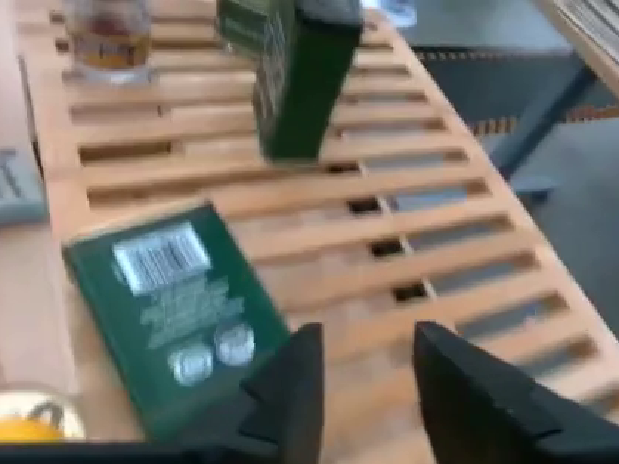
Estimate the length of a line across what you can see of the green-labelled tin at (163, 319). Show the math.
Actual span ≈ 5.6 cm
Edge pixels: (107, 346), (255, 276)
Span in pixels = √((255 − 107)² + (346 − 276)²) = 164 px
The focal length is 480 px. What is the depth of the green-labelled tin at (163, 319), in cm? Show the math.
Depth = focal length × actual span ÷ span in pixels = 480 × 5.6 ÷ 164 = 16.4 cm
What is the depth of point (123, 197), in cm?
22.2
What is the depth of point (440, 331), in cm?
9.5
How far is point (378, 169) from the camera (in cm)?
27.6
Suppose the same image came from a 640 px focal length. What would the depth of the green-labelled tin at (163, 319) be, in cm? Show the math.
Depth = focal length × actual span ÷ span in pixels = 640 × 5.6 ÷ 164 = 21.9 cm
